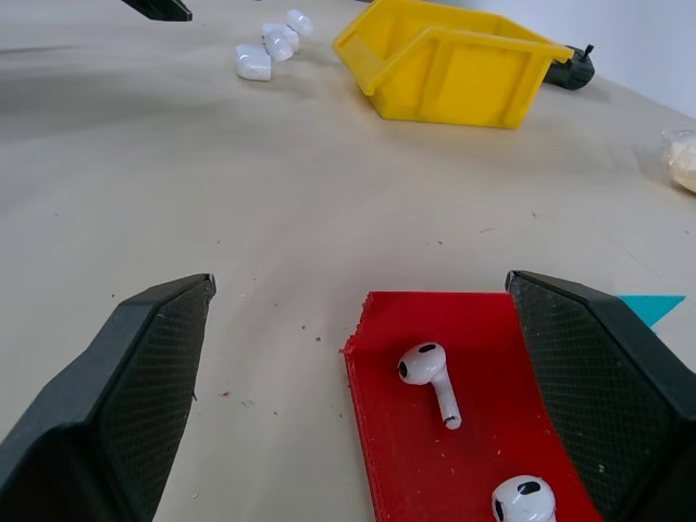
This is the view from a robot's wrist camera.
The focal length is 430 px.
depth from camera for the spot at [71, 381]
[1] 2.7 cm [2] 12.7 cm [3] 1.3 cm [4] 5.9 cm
4
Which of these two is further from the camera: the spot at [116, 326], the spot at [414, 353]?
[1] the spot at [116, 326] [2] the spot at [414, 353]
2
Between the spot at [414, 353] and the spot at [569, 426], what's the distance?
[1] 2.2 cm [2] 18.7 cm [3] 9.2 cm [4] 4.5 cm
3
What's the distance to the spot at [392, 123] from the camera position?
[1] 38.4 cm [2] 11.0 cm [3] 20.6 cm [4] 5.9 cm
1
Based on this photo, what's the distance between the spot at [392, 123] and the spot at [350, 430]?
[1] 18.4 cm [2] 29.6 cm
2
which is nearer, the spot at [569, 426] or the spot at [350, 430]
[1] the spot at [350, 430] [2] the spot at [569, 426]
2
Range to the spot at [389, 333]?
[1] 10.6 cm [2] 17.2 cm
2
